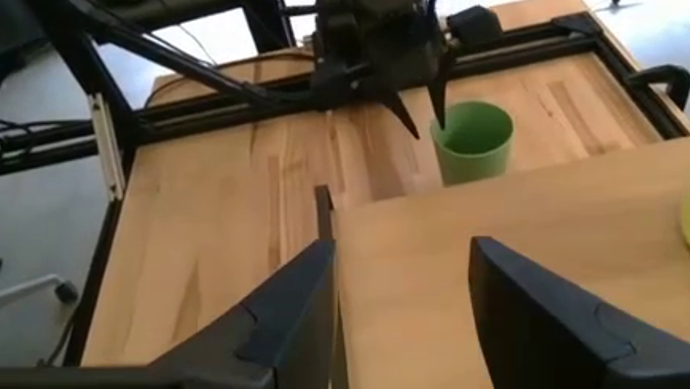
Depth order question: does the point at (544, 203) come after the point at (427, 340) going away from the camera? Yes
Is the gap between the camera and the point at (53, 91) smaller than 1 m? No
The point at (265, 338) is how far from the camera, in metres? 0.065 m from the camera.
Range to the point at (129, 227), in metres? Maybe 0.715 m.
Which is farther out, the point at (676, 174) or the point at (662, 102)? My answer is the point at (662, 102).
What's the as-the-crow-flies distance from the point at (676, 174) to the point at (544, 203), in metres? Approximately 0.114 m.
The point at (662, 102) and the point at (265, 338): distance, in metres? About 0.752 m apart.
